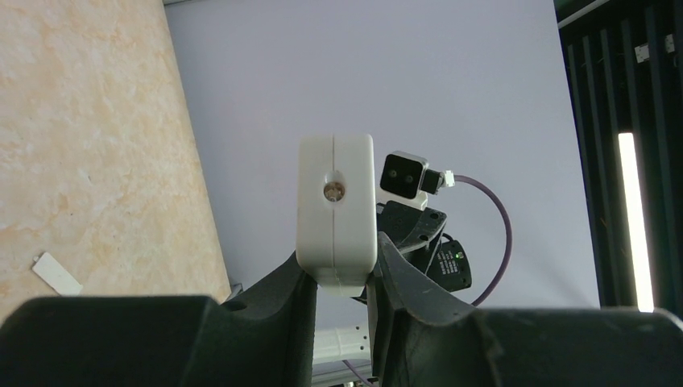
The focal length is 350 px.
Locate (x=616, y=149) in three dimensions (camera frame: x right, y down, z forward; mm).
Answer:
(1913, -312, 2443)

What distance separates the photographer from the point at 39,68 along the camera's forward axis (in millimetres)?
398

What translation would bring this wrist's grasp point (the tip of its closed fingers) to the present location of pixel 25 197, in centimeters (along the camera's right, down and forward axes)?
(-32.5, -1.6, 19.8)

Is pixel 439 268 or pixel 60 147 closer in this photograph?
pixel 439 268

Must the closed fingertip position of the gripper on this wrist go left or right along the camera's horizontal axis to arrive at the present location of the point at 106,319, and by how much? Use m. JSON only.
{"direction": "left", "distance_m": 0.022}

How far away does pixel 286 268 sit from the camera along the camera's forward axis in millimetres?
103

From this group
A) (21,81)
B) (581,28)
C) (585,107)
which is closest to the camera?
(21,81)

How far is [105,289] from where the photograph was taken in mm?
433

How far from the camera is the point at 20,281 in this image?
0.327 metres

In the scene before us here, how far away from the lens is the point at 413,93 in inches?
34.58

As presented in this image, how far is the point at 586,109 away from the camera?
2.511m

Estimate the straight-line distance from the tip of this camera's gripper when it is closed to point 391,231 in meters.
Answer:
0.181

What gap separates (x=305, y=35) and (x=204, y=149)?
378mm

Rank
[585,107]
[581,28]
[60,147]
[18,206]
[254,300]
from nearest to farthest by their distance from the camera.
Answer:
[254,300] → [18,206] → [60,147] → [581,28] → [585,107]

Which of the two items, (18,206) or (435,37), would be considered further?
(435,37)

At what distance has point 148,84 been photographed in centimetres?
64.0

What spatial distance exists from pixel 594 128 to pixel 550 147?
206.2 centimetres

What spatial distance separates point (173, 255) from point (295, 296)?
0.610 m

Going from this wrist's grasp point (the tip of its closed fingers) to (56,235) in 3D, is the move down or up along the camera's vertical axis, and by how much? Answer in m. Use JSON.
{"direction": "down", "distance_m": 0.026}

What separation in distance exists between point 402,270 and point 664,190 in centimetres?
269.0

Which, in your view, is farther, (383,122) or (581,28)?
(581,28)

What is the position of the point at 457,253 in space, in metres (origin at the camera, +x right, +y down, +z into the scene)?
(0.121, 0.066, 0.384)

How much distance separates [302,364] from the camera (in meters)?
0.088

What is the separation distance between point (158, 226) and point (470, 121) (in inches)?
29.30

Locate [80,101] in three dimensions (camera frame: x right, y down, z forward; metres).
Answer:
(-0.351, -0.122, 0.454)

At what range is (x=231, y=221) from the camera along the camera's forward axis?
35.20 inches

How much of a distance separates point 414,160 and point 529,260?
743 mm
